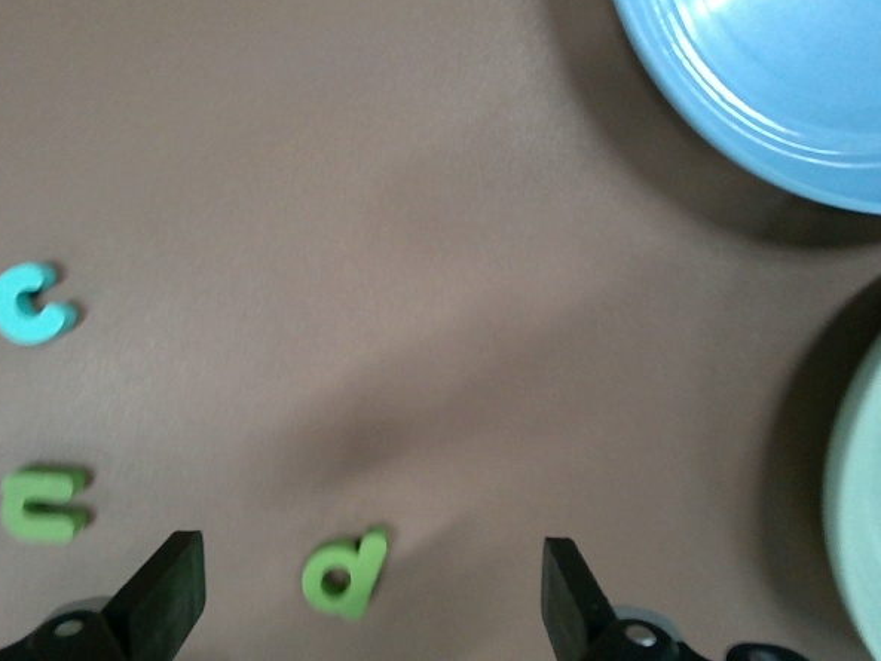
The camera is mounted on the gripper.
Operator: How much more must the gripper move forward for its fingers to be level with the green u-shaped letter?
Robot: 2.9cm or so.
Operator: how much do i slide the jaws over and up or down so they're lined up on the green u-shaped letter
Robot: The move is 12.2cm left and 0.5cm up.
